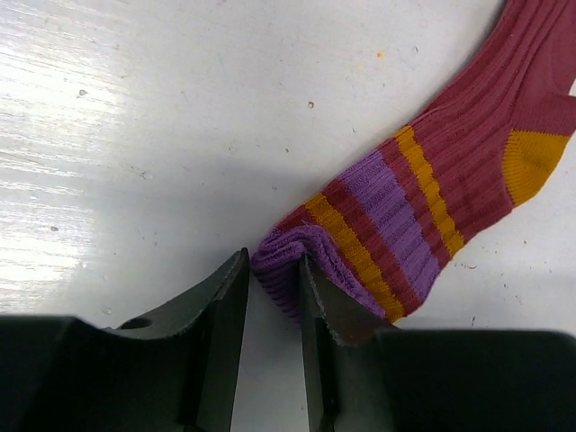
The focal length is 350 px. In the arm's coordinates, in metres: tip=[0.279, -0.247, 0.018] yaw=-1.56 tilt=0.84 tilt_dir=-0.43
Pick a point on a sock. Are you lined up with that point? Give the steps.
Sock: at (389, 222)
Spot straight below the gripper: (272, 260)
Offset right in the picture ~ 0.061 m
Offset up in the picture ~ 0.013 m
Picture right, in the arm's axes = (cos(yaw), sin(yaw)) = (cos(-1.56), sin(-1.56)) = (0.011, -1.000)
Picture up, in the arm's axes = (-sin(yaw), cos(yaw)) = (1.000, 0.011)
Move = offset right * picture right + offset up * picture up = 0.061 * (0.011, -1.000) + 0.013 * (1.000, 0.011) = (0.014, -0.061) m
New position = tip + move = (0.279, -0.247) + (0.014, -0.061) = (0.293, -0.308) m
Distance to move = sqrt(0.014**2 + (-0.061)**2) = 0.063 m
Lined up (within 0.02 m)? 0.063 >= 0.02, so no
